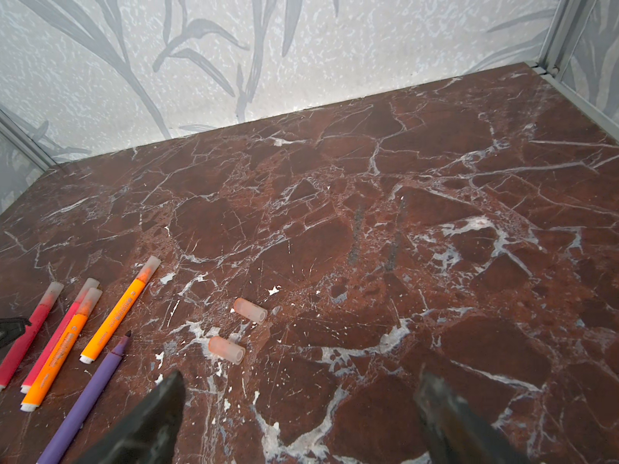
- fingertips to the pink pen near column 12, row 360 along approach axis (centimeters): 16.2
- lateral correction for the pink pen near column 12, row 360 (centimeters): left: 34.7
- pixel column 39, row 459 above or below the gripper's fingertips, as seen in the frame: below
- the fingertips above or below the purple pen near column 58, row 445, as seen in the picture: above
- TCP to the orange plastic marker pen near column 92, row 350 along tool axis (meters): 0.151
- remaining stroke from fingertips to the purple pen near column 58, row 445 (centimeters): 7.5
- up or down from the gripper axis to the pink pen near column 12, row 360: down
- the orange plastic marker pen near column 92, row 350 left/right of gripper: left
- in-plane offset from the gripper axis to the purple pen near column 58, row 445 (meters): left: 0.221, then down: 0.187
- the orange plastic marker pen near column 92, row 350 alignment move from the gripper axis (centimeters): left: 23.1, then down: 15.7
